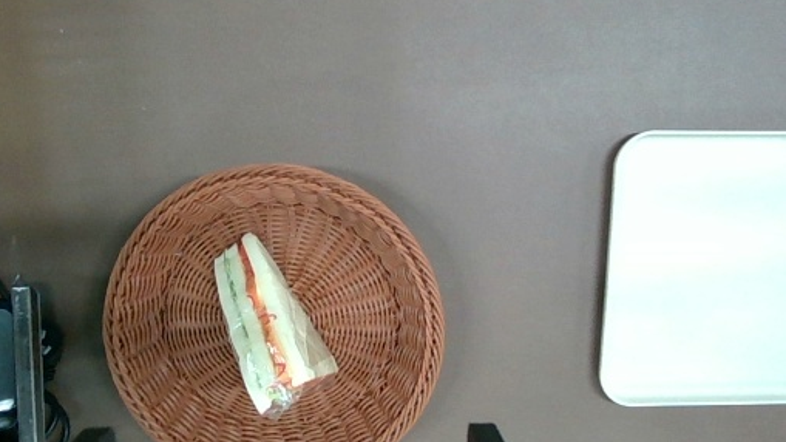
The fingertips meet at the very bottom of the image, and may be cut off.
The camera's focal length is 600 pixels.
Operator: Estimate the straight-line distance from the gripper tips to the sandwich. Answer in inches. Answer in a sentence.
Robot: The gap from the gripper tips to the sandwich is around 12.4 in.
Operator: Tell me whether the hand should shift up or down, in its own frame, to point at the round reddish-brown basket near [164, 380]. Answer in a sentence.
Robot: In the tool frame, pointing straight at the round reddish-brown basket near [164, 380] requires the gripper to move down.
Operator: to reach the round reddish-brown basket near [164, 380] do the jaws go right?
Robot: no
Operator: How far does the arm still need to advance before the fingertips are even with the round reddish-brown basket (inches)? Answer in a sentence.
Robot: Depth-wise, along the approach, the round reddish-brown basket lies in front of the fingers by 14.5 in.
